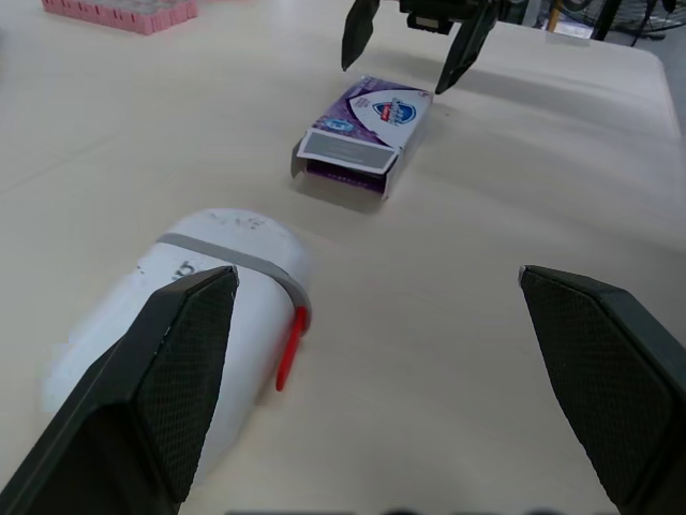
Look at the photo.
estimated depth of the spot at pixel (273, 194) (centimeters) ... 25.4
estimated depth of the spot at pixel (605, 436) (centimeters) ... 7.0
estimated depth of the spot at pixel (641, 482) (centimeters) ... 6.2
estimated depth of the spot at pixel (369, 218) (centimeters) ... 24.7
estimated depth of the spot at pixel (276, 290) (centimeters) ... 15.3
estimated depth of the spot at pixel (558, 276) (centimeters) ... 9.0
